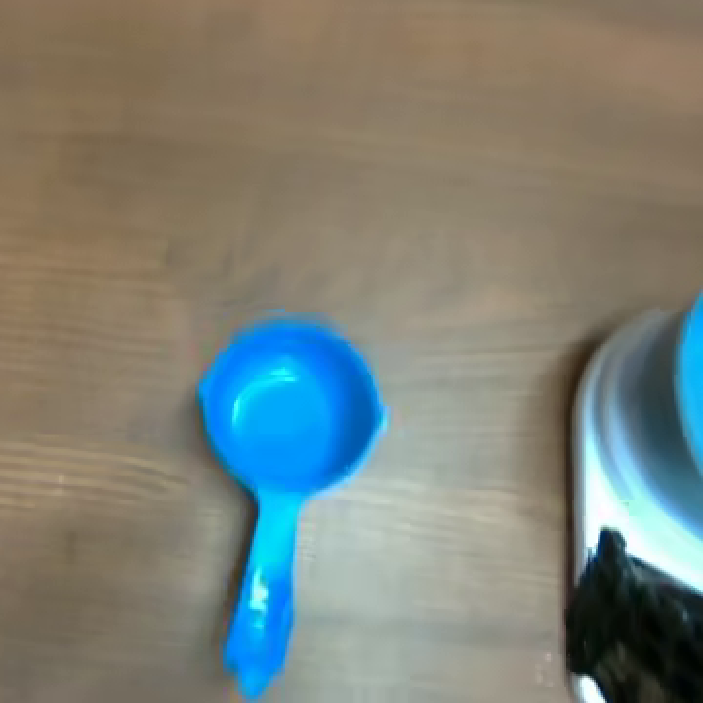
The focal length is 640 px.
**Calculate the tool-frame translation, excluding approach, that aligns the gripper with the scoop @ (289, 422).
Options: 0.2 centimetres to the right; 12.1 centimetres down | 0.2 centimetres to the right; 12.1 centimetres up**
0.2 centimetres to the right; 12.1 centimetres down

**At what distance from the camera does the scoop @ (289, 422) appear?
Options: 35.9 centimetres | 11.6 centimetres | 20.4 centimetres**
35.9 centimetres

